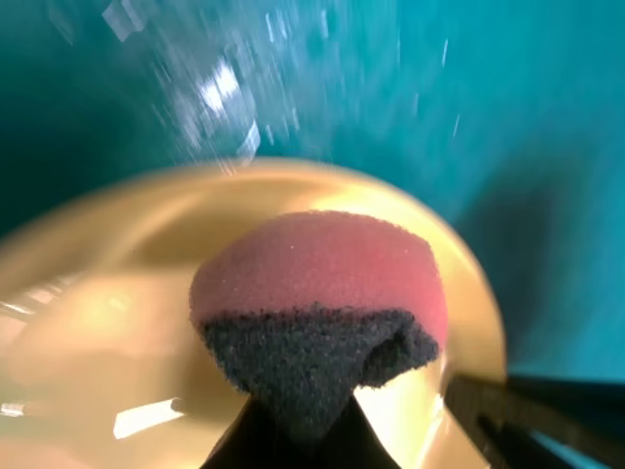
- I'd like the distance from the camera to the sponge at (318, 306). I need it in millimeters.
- That's 70mm.
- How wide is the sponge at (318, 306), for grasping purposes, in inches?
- Around 1.8in, I'd say.
